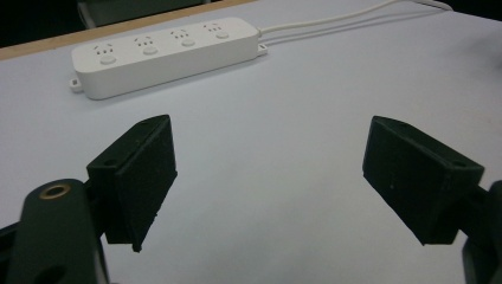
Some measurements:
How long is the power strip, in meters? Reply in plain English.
Along its longest axis, the power strip measures 0.196m.
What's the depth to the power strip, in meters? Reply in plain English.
The power strip lies at roughly 0.264m from the camera.
